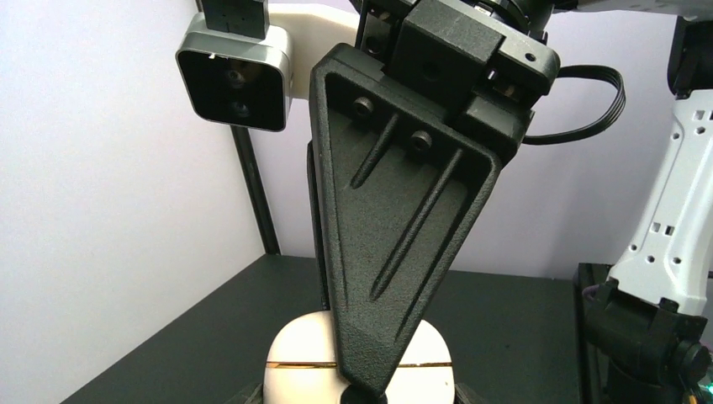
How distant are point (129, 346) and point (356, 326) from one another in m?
0.735

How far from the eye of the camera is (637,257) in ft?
1.104

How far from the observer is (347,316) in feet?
0.306

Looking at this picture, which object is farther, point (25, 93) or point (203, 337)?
point (203, 337)

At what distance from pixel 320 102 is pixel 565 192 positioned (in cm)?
62.6

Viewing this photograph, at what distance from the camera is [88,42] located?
60.1 centimetres

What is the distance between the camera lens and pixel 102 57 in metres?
0.620

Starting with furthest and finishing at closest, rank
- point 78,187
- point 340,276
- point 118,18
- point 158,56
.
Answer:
point 158,56 → point 118,18 → point 78,187 → point 340,276

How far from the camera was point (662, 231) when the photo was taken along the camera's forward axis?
32.2 centimetres

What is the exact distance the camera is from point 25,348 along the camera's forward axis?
526mm

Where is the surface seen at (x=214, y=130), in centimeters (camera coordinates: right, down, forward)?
(-33.2, -17.0, 83.9)

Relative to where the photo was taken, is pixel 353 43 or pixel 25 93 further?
pixel 25 93

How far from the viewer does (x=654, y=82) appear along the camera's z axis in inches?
20.62

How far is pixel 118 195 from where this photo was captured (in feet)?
2.110

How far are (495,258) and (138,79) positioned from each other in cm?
75.8

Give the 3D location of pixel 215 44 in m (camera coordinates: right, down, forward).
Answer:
(-0.053, -0.060, 0.135)

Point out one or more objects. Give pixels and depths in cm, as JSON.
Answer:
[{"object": "case", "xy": [294, 362], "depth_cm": 9.1}]

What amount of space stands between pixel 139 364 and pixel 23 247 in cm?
25.4
